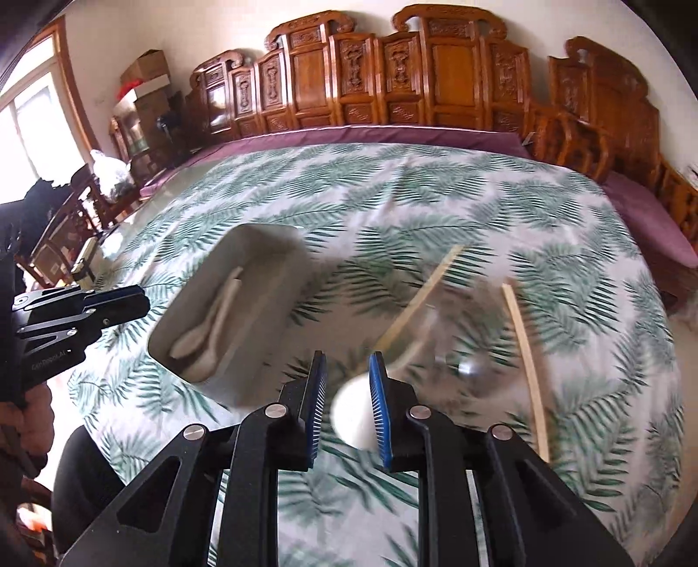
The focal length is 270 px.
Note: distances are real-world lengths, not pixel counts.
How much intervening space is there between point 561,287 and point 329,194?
394mm

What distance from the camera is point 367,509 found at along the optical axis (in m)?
0.159

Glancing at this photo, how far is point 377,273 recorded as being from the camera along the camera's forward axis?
31.5 centimetres

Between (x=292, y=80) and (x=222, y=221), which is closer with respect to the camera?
(x=222, y=221)

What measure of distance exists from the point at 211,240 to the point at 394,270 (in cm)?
32.6

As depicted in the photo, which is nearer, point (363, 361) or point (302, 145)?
point (363, 361)

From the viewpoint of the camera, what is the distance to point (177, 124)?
1.301 metres

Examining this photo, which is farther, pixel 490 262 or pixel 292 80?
pixel 292 80

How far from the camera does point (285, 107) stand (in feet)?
3.890

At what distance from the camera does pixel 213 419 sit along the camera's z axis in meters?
0.224

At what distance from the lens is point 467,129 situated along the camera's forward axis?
3.122ft

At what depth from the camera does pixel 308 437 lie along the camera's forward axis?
0.235 ft

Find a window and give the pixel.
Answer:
(25,127)

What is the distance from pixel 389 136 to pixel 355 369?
3.262 feet

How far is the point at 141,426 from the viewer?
21.9 cm

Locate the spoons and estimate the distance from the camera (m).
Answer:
(208, 324), 0.295 m

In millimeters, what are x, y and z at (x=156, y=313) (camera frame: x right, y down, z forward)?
(-290, 29, 334)

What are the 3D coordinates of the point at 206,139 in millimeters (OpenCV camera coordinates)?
(-989, -1089, 1467)

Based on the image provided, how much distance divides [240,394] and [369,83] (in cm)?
133.9
